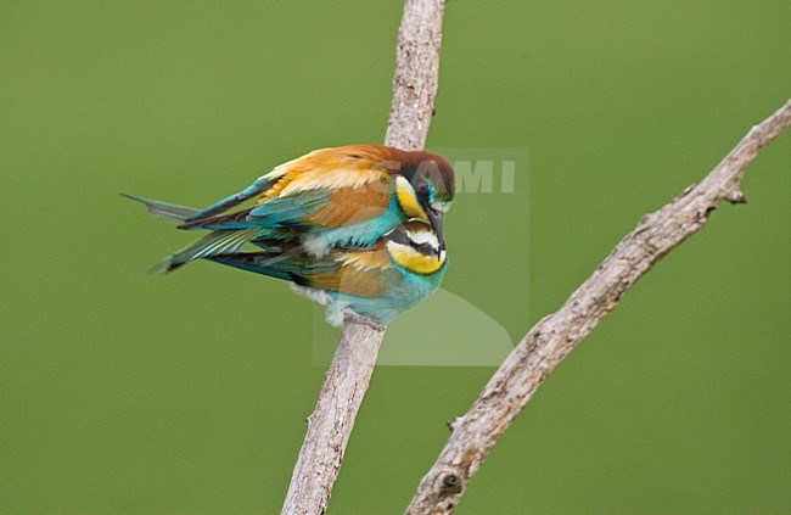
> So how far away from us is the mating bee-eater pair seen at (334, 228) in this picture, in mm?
1104 mm.
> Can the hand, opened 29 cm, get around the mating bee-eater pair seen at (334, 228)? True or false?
True.
